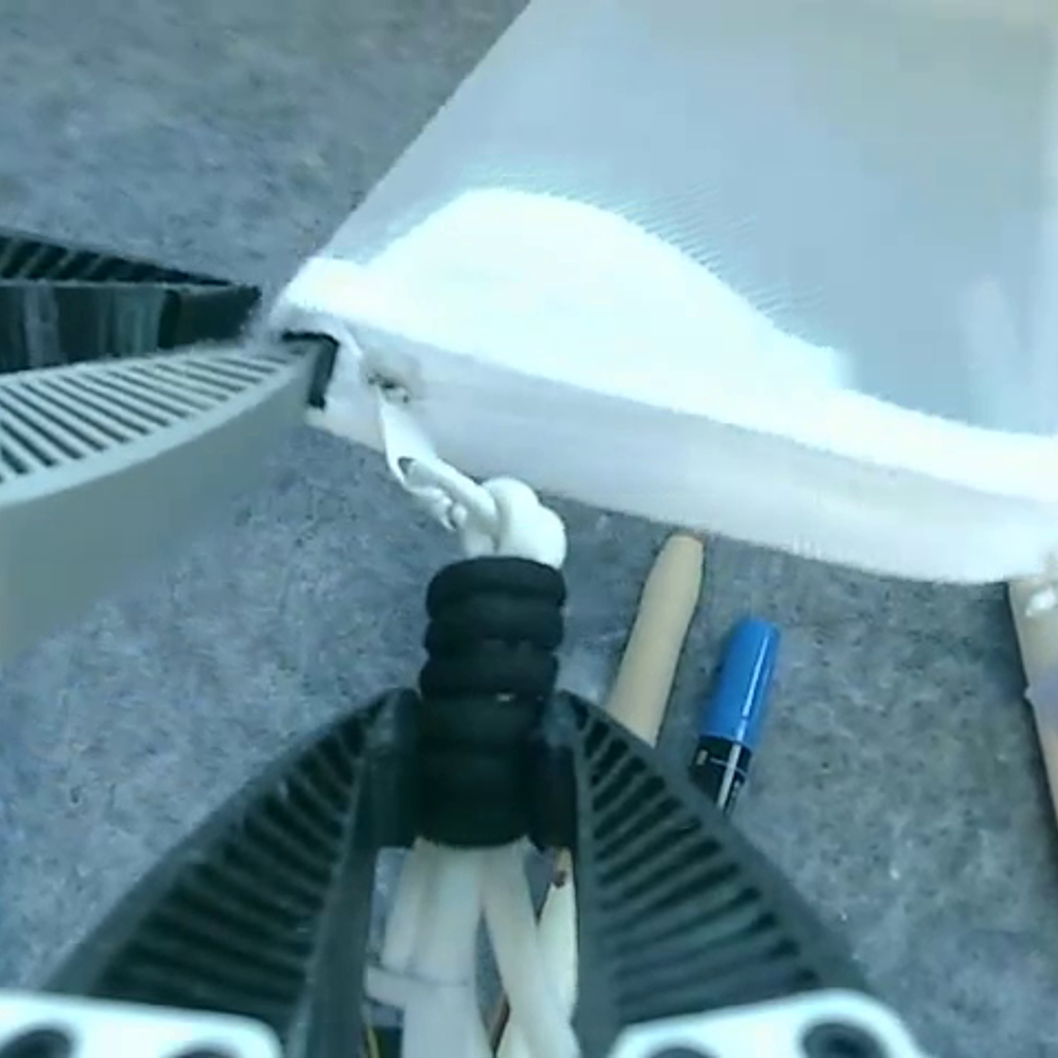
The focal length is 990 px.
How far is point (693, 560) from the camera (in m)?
0.206
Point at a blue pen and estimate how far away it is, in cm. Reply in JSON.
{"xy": [739, 702], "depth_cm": 18.6}
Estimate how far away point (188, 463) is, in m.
0.116
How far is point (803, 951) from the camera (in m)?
0.082
